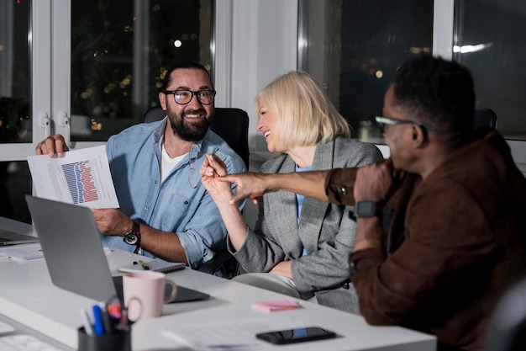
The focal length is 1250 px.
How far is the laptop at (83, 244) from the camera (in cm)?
270.8
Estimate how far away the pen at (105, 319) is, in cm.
227.4
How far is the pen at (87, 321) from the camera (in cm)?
228.1
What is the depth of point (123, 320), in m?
2.280
